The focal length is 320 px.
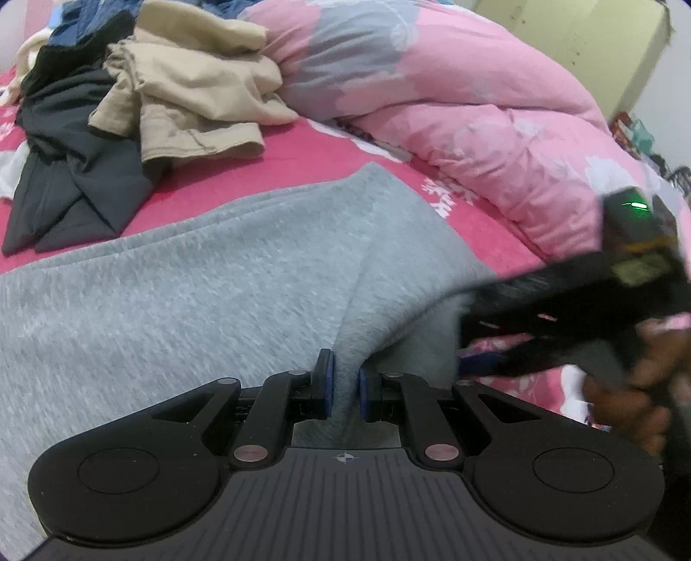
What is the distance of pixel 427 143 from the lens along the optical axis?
424 mm

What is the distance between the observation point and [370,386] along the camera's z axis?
0.109m

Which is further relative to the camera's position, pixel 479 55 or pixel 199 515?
pixel 479 55

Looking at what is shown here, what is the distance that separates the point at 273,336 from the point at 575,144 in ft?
1.605

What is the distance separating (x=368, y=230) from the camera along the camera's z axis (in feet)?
0.897

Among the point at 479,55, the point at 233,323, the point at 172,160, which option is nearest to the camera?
the point at 233,323

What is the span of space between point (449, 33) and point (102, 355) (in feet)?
1.740

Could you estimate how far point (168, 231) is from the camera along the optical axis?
213 millimetres

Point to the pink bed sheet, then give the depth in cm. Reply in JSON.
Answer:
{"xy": [303, 143], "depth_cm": 41.3}

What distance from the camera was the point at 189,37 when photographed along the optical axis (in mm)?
306

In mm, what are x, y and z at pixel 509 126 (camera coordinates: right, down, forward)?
(230, -224, 378)

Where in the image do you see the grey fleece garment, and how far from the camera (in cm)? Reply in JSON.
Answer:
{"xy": [173, 310], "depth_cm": 18.3}

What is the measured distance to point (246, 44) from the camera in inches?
13.54

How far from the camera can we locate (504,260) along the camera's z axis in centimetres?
37.6

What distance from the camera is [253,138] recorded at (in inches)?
12.81

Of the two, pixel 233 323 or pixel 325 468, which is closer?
pixel 325 468

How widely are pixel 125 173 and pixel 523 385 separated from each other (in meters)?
0.437

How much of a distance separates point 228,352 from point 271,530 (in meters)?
0.148

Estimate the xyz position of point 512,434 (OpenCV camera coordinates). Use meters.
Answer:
(0.039, 0.036, 0.064)
